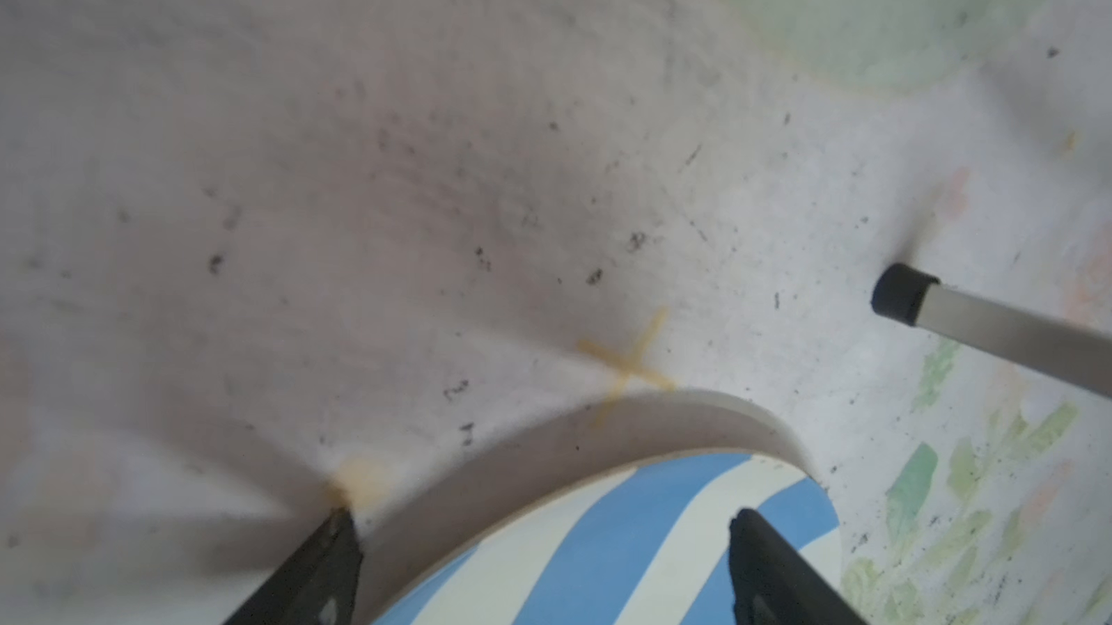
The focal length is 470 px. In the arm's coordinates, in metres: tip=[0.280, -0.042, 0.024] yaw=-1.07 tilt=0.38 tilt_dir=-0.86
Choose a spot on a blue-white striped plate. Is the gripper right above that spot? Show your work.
Blue-white striped plate: at (583, 610)
Spot straight below the gripper: (520, 474)
Offset right in the image ≈ 0.015 m
Offset up in the image ≈ -0.046 m
Image right, in the arm's axes = (cos(yaw), sin(yaw)) = (cos(-1.07), sin(-1.07)) = (0.480, -0.877)
Image up, in the arm's axes = (-sin(yaw), cos(yaw)) = (0.877, 0.480)
Move = offset right · image right + offset up · image up = 0.015 · (0.480, -0.877) + (-0.046) · (0.877, 0.480) = (-0.033, -0.035) m
Goal = tip + move = (0.280, -0.042) + (-0.033, -0.035) = (0.247, -0.077) m
Length of the move = √((-0.033)² + (-0.035)²) = 0.048 m
Lined up (within 0.02 m)? 0.048 ≥ 0.02, so no
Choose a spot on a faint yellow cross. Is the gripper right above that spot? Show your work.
Faint yellow cross: at (625, 363)
Spot straight below the gripper: (520, 474)
Offset right in the image ≈ 0.028 m
Offset up in the image ≈ 0.021 m
Image right, in the arm's axes = (cos(yaw), sin(yaw)) = (cos(-1.07), sin(-1.07)) = (0.480, -0.877)
Image up, in the arm's axes = (-sin(yaw), cos(yaw)) = (0.877, 0.480)
Move = offset right · image right + offset up · image up = 0.028 · (0.480, -0.877) + 0.021 · (0.877, 0.480) = (0.032, -0.014) m
Goal = tip + move = (0.280, -0.042) + (0.032, -0.014) = (0.312, -0.056) m
Length of the move = √(0.032² + (-0.014)²) = 0.035 m
Lined up (within 0.02 m)? 0.035 ≥ 0.02, so no
